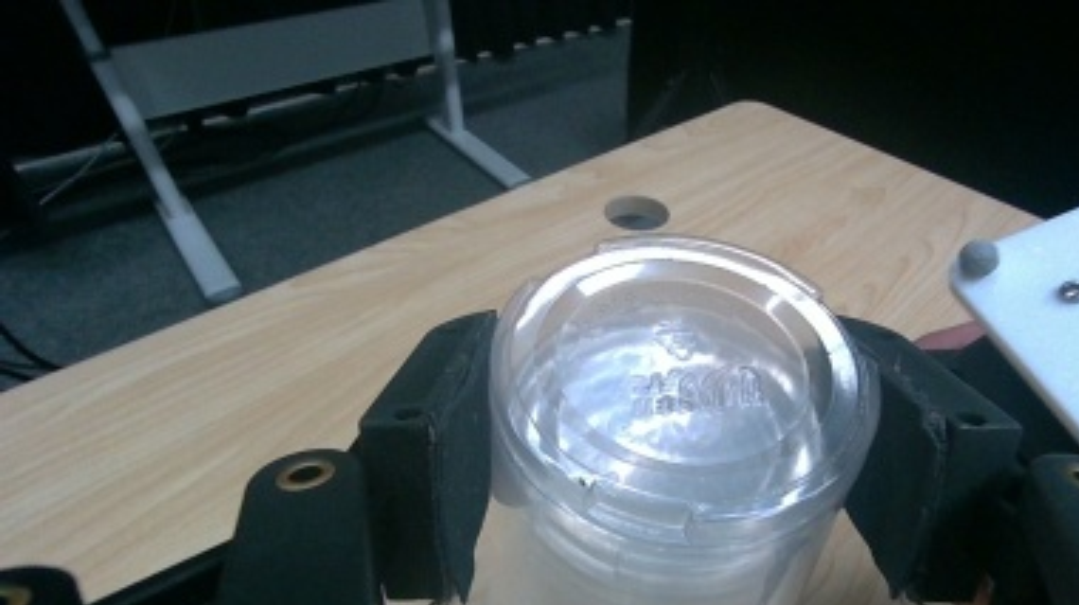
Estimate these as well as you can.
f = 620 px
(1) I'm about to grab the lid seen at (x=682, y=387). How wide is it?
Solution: Approx. 5.4 cm
